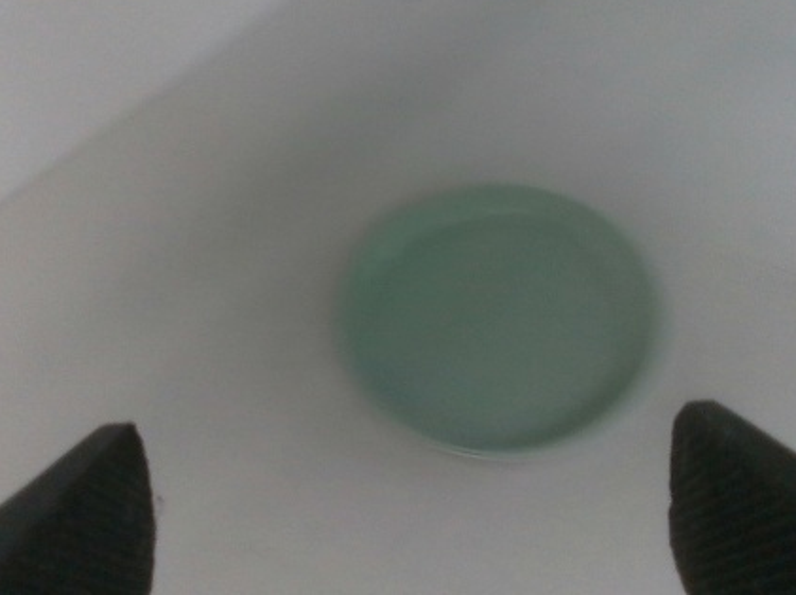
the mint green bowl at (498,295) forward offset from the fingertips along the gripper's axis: 0.381 metres.
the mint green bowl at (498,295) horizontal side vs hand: Right.
